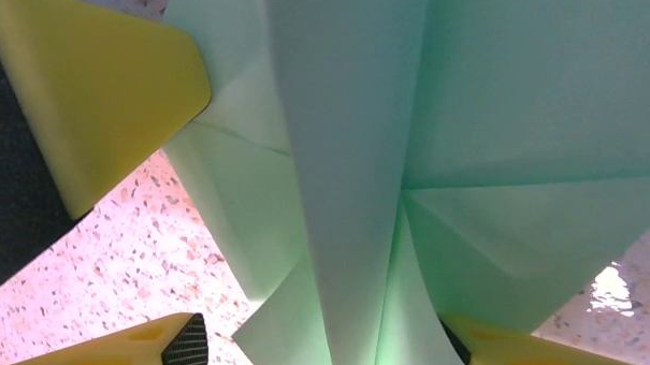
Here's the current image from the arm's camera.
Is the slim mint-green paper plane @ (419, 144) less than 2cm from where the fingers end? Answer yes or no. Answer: no
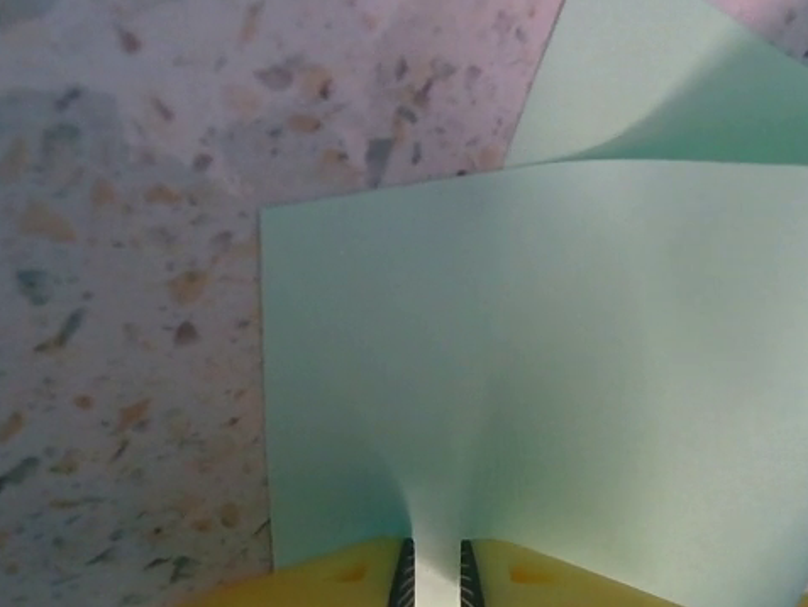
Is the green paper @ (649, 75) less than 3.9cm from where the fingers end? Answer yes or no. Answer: no
